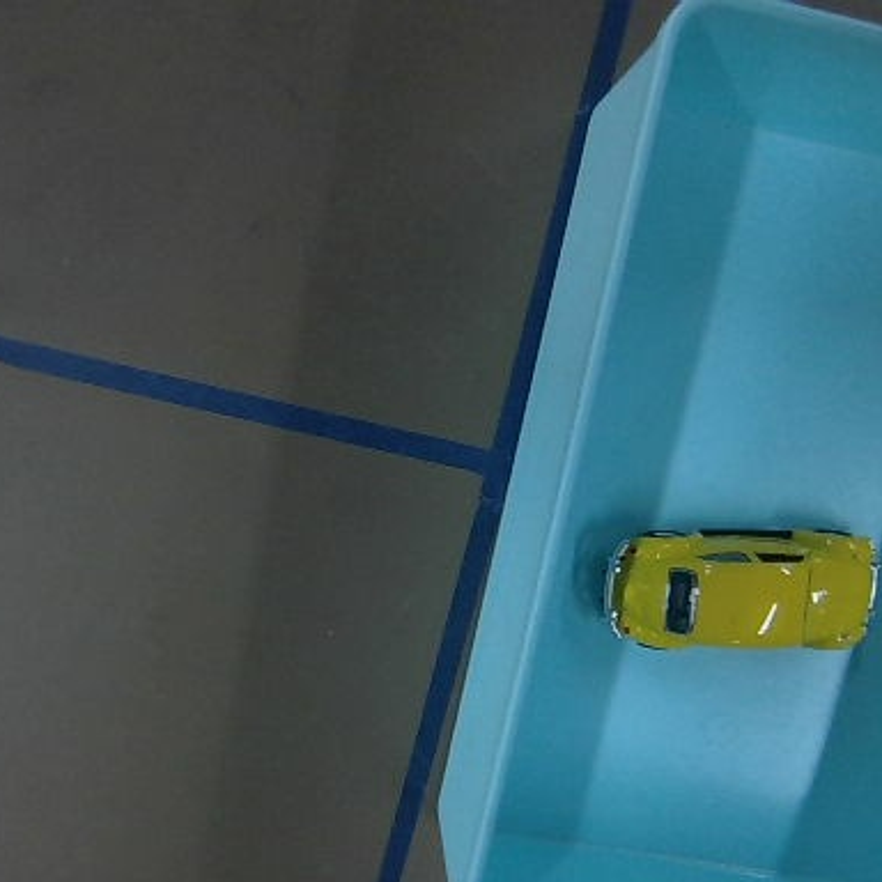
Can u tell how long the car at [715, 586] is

About 4.1 inches.

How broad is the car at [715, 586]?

About 1.8 inches.

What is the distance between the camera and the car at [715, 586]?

About 16.1 inches.

